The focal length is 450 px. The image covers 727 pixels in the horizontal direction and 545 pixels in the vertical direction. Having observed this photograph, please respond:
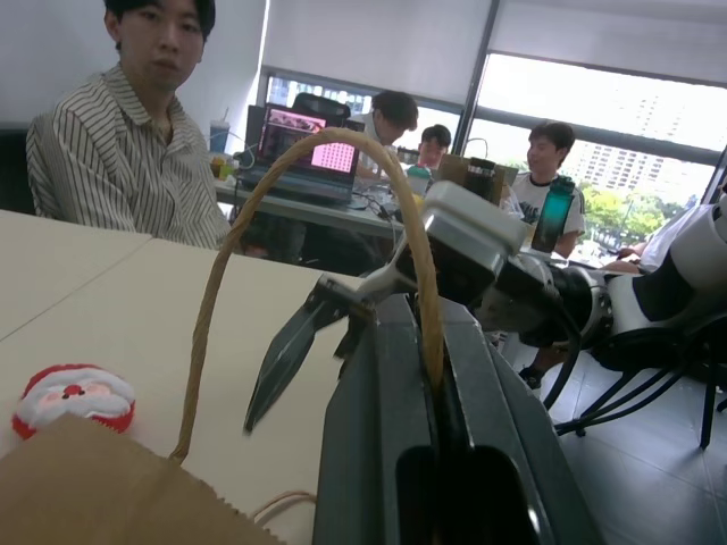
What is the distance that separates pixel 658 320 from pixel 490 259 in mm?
217

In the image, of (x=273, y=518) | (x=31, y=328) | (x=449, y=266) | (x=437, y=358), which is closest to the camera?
(x=437, y=358)

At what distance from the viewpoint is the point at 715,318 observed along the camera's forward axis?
1.013ft

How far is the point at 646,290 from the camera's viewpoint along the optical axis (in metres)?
0.333

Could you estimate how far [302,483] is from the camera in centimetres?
30.2

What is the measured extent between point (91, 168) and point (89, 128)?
0.068m

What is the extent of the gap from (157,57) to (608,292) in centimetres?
84.2

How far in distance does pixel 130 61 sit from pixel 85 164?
0.212 meters

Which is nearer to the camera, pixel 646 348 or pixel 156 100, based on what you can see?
pixel 646 348

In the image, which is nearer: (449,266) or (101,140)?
(449,266)

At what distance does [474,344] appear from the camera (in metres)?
0.071

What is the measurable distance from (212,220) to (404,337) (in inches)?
41.36

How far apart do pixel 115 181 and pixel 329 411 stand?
901mm

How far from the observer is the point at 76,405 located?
291 mm

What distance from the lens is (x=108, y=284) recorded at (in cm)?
53.9

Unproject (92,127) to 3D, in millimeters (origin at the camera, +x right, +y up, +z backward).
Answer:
(-470, 259, -787)

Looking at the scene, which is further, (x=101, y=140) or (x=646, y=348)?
(x=101, y=140)

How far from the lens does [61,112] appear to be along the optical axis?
0.766m

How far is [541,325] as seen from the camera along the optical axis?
329 mm

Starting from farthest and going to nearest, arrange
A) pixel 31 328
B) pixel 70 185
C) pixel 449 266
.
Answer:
pixel 70 185 → pixel 31 328 → pixel 449 266

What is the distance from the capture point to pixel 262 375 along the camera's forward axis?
176 millimetres

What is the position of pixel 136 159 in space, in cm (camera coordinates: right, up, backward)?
(-42.3, 21.9, -85.1)

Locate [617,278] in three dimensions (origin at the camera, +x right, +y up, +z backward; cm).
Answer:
(20.8, -0.3, -36.0)
